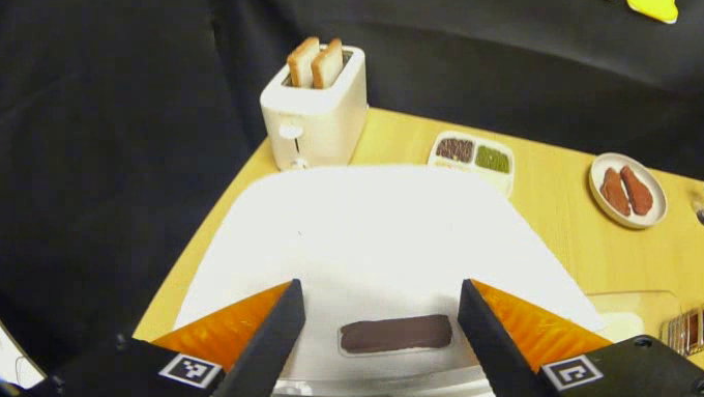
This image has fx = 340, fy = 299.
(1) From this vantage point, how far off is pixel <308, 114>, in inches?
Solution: 16.6 inches
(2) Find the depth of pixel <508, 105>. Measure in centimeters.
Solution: 64.8 centimeters
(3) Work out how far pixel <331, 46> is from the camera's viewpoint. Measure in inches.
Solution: 18.3 inches
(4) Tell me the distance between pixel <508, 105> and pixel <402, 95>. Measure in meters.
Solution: 0.245 meters
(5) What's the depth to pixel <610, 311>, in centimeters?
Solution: 34.8 centimeters
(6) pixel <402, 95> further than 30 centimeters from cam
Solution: yes
